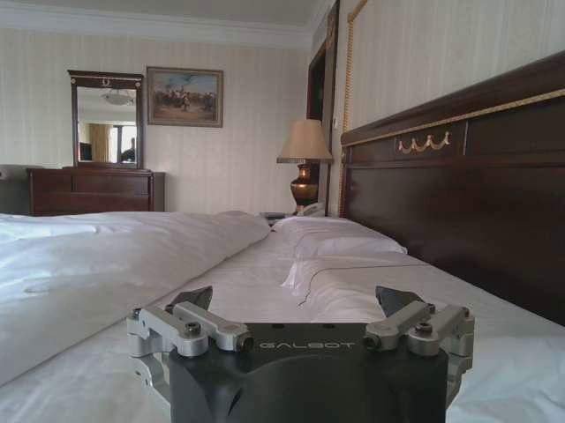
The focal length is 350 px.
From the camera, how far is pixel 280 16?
11.538 feet

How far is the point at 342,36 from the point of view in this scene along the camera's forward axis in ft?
8.228

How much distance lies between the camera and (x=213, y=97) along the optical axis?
12.398 feet

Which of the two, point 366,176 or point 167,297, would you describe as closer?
point 167,297

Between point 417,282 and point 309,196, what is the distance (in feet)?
6.075

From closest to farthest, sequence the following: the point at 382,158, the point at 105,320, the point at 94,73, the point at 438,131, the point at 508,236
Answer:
the point at 105,320
the point at 508,236
the point at 438,131
the point at 382,158
the point at 94,73

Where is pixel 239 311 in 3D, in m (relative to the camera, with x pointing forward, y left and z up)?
(0.898, 0.100, -0.255)

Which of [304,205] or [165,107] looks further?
[165,107]

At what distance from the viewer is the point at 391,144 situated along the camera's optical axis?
151.8cm

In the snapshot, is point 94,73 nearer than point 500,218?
No

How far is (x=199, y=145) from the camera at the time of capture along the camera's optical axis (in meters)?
3.842

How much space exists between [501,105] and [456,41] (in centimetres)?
41.5

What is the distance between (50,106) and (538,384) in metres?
4.427

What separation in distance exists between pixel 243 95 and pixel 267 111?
313 mm

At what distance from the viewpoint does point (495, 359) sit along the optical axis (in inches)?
19.76

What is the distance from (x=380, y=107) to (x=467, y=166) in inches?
34.18

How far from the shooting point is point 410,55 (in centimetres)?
145.2

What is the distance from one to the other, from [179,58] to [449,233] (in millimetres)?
3525

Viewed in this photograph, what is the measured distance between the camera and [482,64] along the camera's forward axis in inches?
39.60

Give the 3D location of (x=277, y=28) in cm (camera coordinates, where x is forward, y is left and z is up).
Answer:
(375.3, 0.6, 202.8)

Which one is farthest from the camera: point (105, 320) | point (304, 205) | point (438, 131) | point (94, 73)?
point (94, 73)

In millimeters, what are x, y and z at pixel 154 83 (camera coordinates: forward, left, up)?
(3700, 1336, 1409)

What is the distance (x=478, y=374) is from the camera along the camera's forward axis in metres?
0.489
